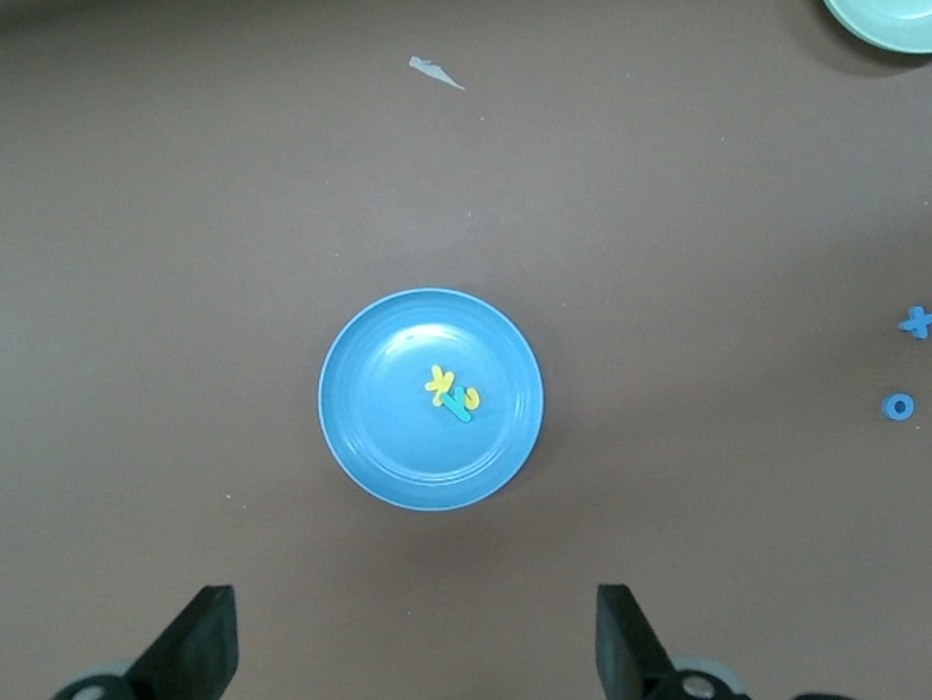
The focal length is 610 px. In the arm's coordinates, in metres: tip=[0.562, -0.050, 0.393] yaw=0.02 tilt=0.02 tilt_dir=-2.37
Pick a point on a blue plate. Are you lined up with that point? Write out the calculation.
Blue plate: at (428, 384)
Spot straight below the gripper: (452, 391)
Error right in the picture ≈ -0.022 m
Error up in the picture ≈ 0.006 m
Picture right, in the arm's axes = (cos(yaw), sin(yaw)) = (cos(0.02), sin(0.02)) = (1.000, 0.020)
Picture up, in the arm's axes = (-sin(yaw), cos(yaw)) = (-0.020, 1.000)
Move = error right × picture right + error up × picture up = -0.022 × (1.000, 0.020) + 0.006 × (-0.020, 1.000) = (-0.022, 0.006) m
New position = tip + move = (0.562, -0.050) + (-0.022, 0.006) = (0.540, -0.044) m
Length of the move = √((-0.022)² + 0.006²) = 0.023 m
Lined up (within 0.02 m)? 0.023 ≥ 0.02, so no
